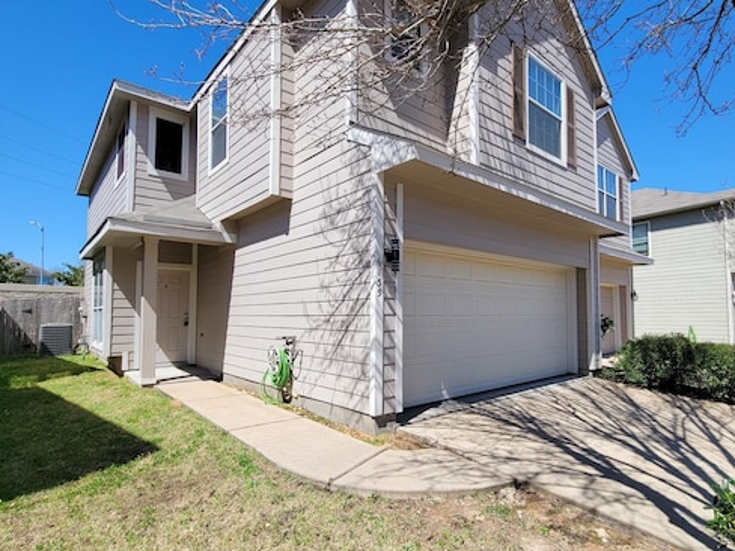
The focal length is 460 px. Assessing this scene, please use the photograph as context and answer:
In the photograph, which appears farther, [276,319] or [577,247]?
[577,247]

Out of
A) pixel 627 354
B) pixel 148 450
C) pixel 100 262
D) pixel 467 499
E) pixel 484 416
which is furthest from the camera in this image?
pixel 100 262

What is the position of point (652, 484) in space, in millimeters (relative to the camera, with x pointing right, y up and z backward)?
(2607, -1895, -4091)

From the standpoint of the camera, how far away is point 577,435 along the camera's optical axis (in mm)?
5614

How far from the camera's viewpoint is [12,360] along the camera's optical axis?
1334cm

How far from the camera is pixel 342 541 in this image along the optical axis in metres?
3.31

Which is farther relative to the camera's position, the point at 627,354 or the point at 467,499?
the point at 627,354

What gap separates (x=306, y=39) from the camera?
693 cm

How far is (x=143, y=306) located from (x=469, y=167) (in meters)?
6.00

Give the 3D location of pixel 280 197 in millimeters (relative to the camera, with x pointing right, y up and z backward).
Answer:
(-1275, 1182, -7064)

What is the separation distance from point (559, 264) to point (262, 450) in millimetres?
6493

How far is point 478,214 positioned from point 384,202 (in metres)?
2.01

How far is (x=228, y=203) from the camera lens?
8510 millimetres

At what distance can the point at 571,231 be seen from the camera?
353 inches

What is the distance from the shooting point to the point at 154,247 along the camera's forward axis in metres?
8.52

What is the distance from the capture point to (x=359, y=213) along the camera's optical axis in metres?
5.72

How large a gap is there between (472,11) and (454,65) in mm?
3508

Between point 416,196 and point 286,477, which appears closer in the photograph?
point 286,477

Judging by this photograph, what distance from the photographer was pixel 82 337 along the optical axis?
47.1 feet

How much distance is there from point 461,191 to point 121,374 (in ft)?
26.0

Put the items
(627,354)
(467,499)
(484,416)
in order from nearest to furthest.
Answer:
(467,499) < (484,416) < (627,354)

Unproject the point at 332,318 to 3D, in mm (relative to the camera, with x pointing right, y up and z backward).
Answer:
(-435, -547, -6128)

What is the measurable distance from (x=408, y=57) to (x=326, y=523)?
3876 mm
